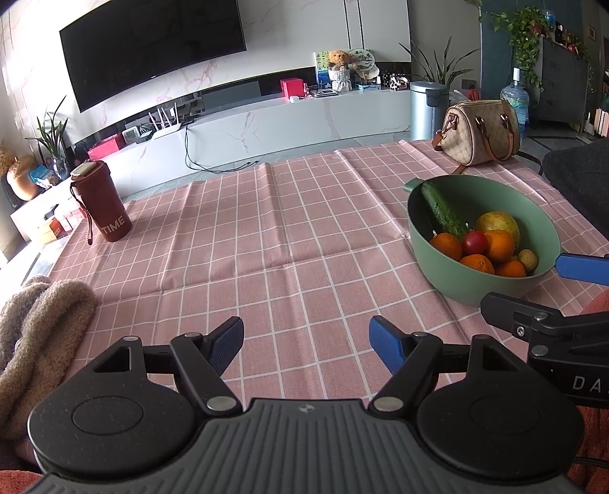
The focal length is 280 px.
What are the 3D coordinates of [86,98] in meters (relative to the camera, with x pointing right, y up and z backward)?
(-1.437, 1.018, -1.219)

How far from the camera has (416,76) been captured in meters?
1.702

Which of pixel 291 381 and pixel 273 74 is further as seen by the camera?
pixel 273 74

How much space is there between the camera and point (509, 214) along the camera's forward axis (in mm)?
289

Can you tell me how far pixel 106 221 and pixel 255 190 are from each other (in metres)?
0.305

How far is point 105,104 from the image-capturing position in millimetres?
1376

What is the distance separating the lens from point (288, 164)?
59.6 centimetres

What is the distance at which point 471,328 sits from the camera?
0.847 feet

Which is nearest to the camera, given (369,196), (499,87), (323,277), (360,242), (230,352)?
(230,352)

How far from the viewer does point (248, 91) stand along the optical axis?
1.668 meters

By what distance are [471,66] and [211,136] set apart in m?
2.155

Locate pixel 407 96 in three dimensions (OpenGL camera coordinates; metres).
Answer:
(0.680, 1.058, -1.616)

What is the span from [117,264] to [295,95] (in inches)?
62.61

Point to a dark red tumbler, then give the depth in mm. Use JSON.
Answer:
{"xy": [101, 201], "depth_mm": 423}

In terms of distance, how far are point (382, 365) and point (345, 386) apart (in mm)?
41

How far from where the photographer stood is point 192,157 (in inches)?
62.46

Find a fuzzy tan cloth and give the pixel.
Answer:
(41, 326)

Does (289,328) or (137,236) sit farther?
(137,236)

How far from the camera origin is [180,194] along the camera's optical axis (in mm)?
572
